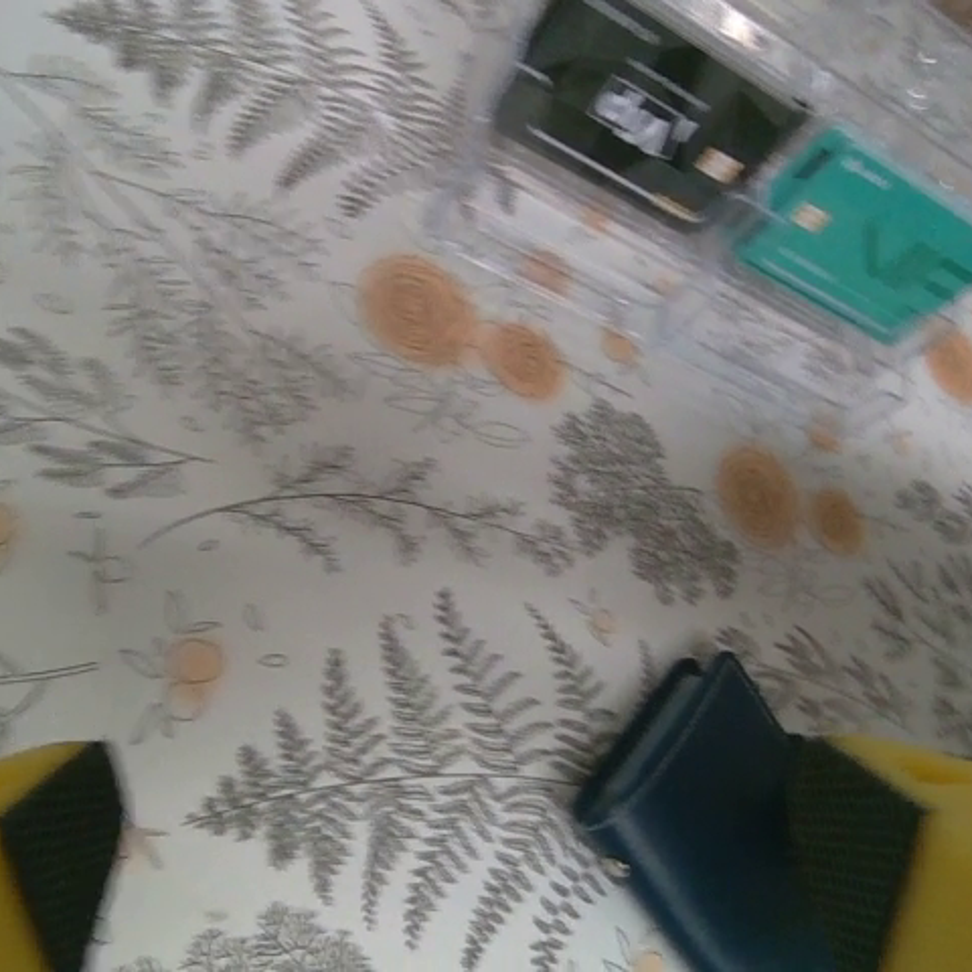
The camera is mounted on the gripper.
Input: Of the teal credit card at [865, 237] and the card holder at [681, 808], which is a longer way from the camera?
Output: The teal credit card.
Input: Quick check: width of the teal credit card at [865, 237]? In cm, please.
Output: 5.5 cm.
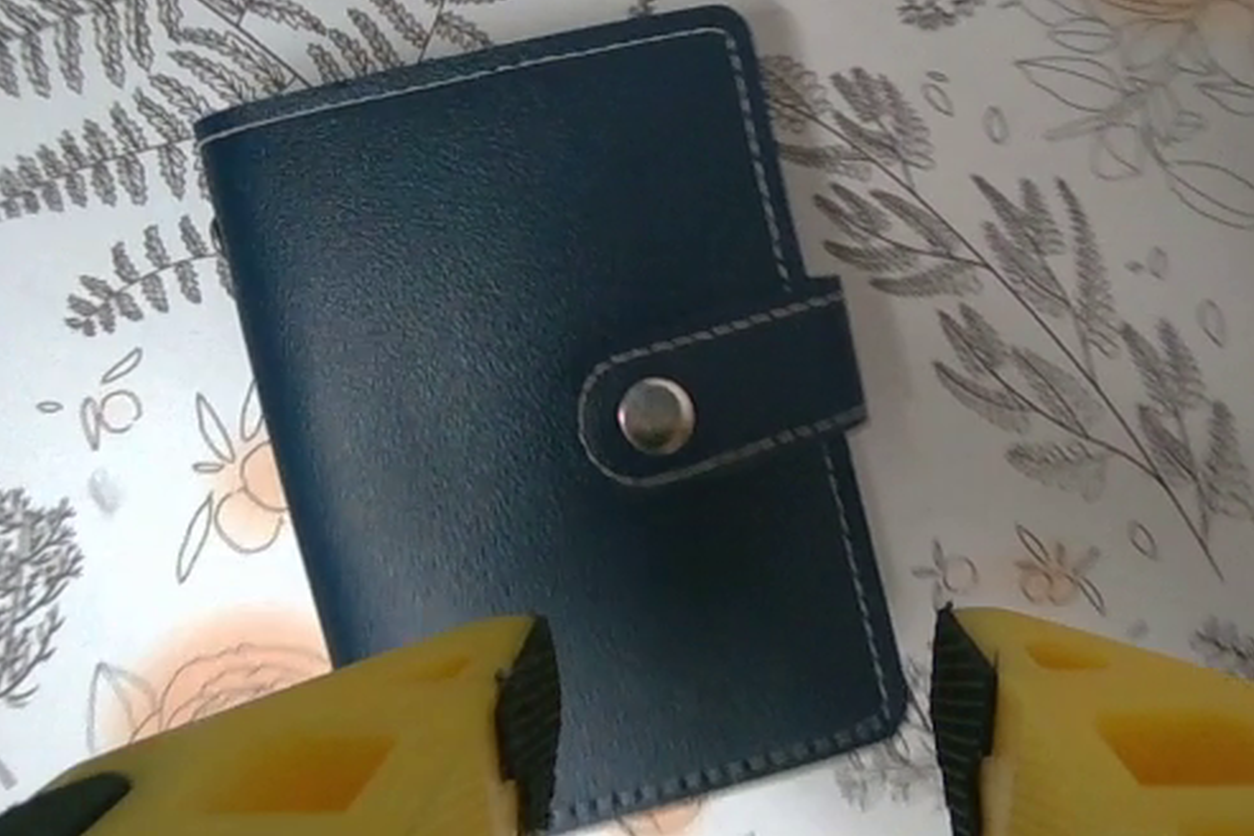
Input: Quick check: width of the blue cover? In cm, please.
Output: 7.9 cm.
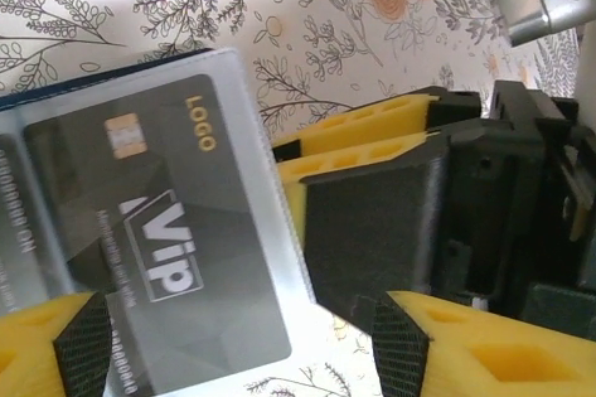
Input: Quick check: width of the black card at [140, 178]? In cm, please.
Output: 4.8 cm.
